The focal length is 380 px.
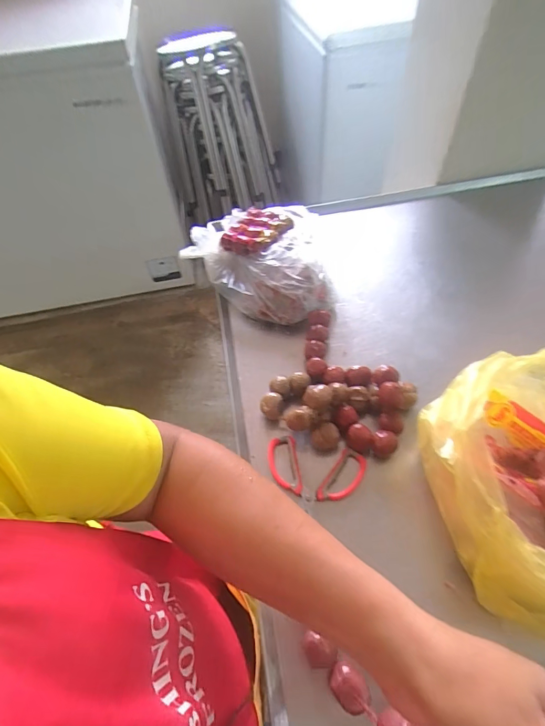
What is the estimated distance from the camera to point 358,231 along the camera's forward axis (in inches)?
29.23

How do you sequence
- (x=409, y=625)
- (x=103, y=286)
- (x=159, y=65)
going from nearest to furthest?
(x=409, y=625)
(x=159, y=65)
(x=103, y=286)

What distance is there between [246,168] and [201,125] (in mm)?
206

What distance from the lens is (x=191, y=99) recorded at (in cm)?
132.8

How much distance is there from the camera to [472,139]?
0.740 metres

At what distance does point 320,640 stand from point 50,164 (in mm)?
1586

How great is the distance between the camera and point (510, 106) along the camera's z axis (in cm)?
68.5

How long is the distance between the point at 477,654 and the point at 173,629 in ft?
0.606

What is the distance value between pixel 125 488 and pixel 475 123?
847 mm

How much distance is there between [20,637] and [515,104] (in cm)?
94.2

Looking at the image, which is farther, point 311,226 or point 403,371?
point 311,226

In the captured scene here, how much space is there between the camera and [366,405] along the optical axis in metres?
0.534

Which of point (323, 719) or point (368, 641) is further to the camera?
point (323, 719)

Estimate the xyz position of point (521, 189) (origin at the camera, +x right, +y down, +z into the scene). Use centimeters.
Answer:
(52.7, -36.9, 81.1)

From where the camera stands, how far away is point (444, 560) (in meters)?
0.419

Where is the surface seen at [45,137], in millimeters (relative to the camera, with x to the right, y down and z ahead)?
(-742, -739, 1252)

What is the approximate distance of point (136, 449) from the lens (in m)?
0.272

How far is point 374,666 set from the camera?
229 millimetres

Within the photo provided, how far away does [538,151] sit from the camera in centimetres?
75.6

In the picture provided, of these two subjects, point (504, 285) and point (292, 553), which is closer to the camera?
point (292, 553)

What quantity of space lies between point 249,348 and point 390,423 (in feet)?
0.845

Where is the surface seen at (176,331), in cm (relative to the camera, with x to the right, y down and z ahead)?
(-41.7, -13.5, 165.6)

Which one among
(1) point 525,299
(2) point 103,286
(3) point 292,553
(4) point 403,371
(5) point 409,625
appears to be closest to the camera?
(5) point 409,625
